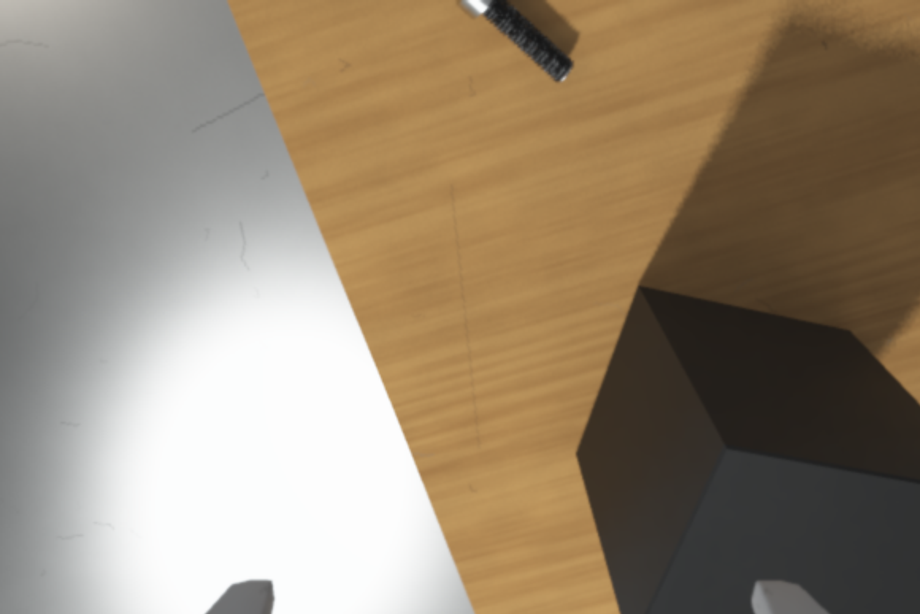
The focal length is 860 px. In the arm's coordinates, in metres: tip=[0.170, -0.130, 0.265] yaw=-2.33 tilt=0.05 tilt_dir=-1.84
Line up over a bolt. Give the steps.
Bolt: pixel (521, 35)
Spot straight below the gripper: (463, 216)
Error right in the picture ≈ 0.015 m
Error up in the picture ≈ 0.055 m
Picture right, in the arm's axes = (cos(yaw), sin(yaw)) = (cos(-2.33), sin(-2.33)) = (-0.688, -0.725)
Picture up, in the arm's axes = (-sin(yaw), cos(yaw)) = (0.725, -0.688)
Move = error right × picture right + error up × picture up = 0.015 × (-0.688, -0.725) + 0.055 × (0.725, -0.688) = (0.030, -0.049) m
Target = tip + move = (0.170, -0.130) + (0.030, -0.049) = (0.200, -0.179) m
Distance to move = √(0.030² + (-0.049)²) = 0.057 m
Lined up already (within 0.02 m)? 0.057 ≥ 0.02, so no
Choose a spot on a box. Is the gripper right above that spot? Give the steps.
Box: pixel (766, 479)
Spot straight below the gripper: (463, 216)
Error right in the picture ≈ 0.071 m
Error up in the picture ≈ -0.034 m
Picture right, in the arm's axes = (cos(yaw), sin(yaw)) = (cos(-2.33), sin(-2.33)) = (-0.688, -0.725)
Picture up, in the arm's axes = (-sin(yaw), cos(yaw)) = (0.725, -0.688)
Move = error right × picture right + error up × picture up = 0.071 × (-0.688, -0.725) + (-0.034) × (0.725, -0.688) = (-0.073, -0.028) m
Target = tip + move = (0.170, -0.130) + (-0.073, -0.028) = (0.097, -0.158) m
Distance to move = √((-0.073)² + (-0.028)²) = 0.078 m
Lined up (within 0.02 m)? 0.078 ≥ 0.02, so no
